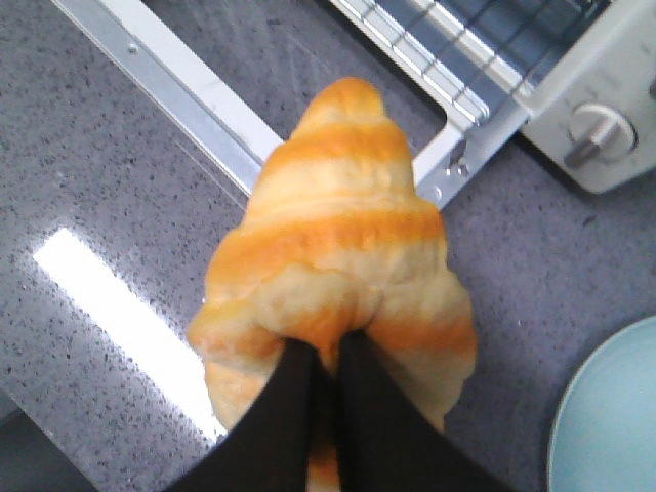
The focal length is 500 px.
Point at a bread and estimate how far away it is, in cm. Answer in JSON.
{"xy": [343, 257], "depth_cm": 11.6}
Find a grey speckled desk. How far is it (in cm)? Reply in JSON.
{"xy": [93, 196], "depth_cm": 32.5}
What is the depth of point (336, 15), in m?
0.366
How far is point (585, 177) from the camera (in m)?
0.315
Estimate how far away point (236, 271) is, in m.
0.121
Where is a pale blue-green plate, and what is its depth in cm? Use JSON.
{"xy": [615, 420], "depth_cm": 31.8}
